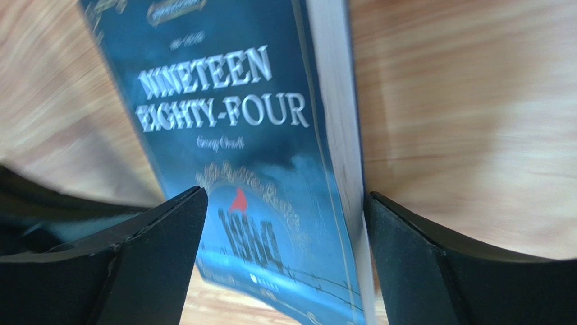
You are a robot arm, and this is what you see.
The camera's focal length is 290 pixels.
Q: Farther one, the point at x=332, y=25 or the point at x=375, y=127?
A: It would be the point at x=375, y=127.
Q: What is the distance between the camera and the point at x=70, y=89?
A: Estimated at 23.5 centimeters.
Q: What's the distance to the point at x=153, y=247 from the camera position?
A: 9.2 centimeters, roughly.
